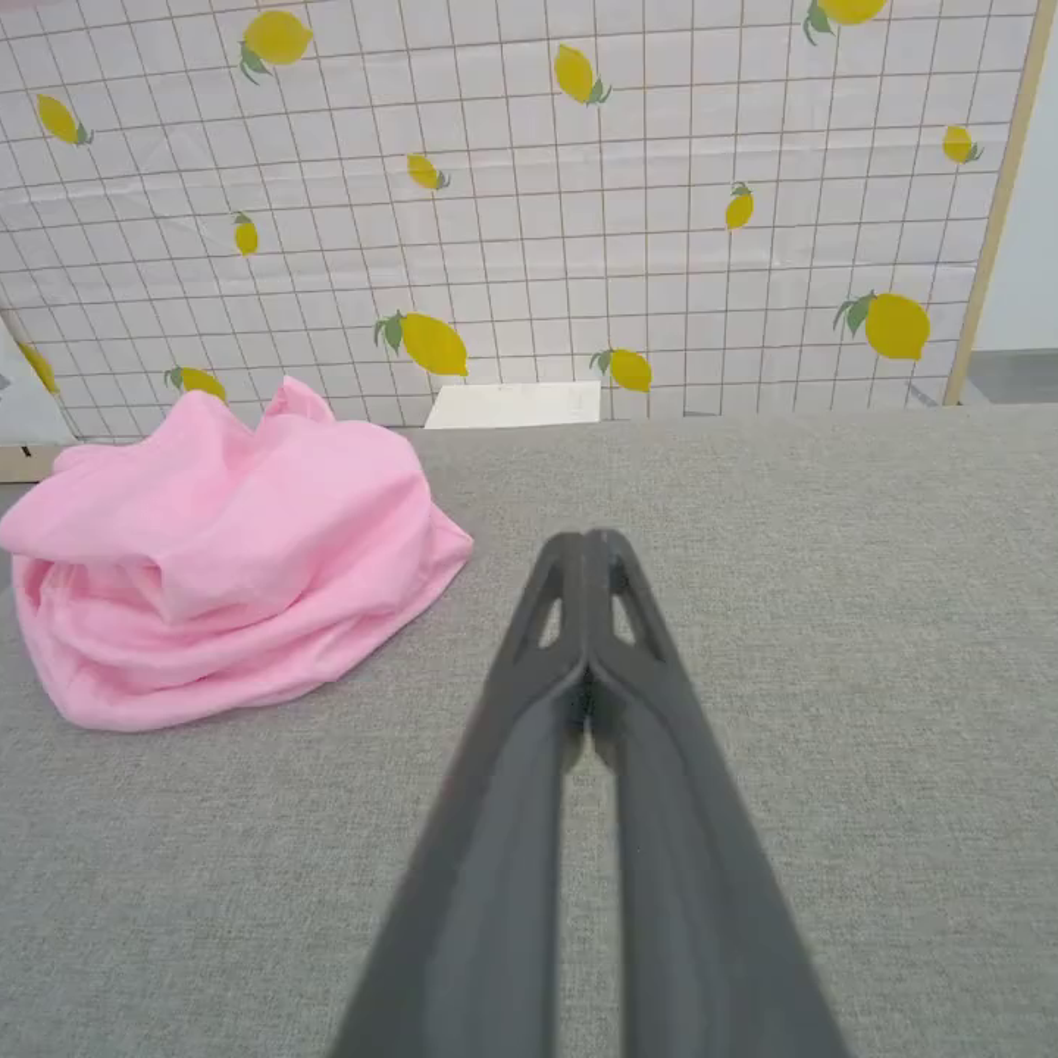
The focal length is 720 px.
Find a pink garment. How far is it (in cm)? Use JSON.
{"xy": [229, 548], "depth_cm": 26.2}
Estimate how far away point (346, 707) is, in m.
0.286
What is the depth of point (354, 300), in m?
0.923
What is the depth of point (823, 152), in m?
0.785
